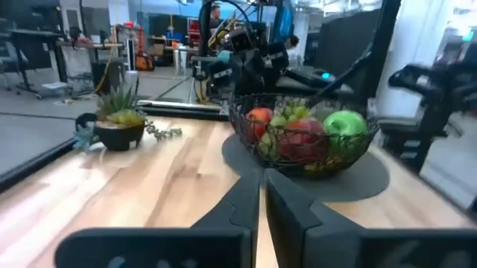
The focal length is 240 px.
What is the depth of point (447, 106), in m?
0.737
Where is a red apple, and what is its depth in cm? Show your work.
Location: (303, 144)
Opposite edges: (278, 139), (328, 139)
Span in the image = 328 - 278 = 50 px
Real span ≈ 8.7 cm
Depth = focal length * real span / span in the image = 240 * 8.7 / 50 = 41.8 cm
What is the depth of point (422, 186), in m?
0.502
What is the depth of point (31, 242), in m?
0.308
